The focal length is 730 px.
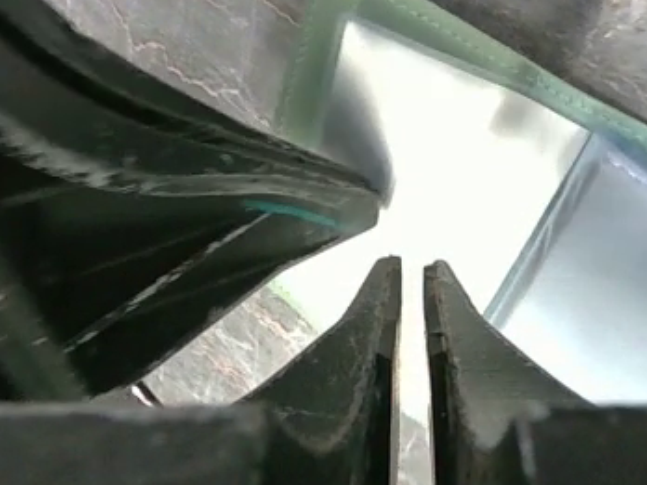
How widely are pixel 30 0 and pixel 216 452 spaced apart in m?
0.12

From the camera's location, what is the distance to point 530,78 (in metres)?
0.16

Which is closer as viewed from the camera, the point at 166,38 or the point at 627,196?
the point at 627,196

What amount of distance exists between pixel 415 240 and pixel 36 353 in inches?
3.70

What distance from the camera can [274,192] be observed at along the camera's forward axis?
0.16m

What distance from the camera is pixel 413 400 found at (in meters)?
0.21

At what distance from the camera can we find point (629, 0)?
141mm

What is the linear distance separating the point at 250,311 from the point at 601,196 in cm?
12.5

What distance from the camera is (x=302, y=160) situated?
0.556 ft

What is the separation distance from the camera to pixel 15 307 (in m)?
0.13

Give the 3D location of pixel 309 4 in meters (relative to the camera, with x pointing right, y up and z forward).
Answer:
(-0.004, 0.064, 0.193)

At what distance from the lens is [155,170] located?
0.426ft

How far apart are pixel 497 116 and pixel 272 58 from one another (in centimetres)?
7.1

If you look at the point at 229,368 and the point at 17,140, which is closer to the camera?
the point at 17,140

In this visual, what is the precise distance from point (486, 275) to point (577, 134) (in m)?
0.04

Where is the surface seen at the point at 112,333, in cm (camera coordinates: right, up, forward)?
(-4.4, -1.9, 16.2)

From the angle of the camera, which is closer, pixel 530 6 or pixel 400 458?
pixel 530 6

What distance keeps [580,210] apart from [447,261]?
39mm

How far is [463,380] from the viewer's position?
0.284ft

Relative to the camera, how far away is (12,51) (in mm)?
115

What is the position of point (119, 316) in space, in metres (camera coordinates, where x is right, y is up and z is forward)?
(-0.040, -0.015, 0.153)

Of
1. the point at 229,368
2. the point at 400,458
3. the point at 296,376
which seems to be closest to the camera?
the point at 296,376

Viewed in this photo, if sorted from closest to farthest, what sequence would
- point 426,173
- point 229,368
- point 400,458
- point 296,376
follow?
point 296,376 < point 426,173 < point 400,458 < point 229,368
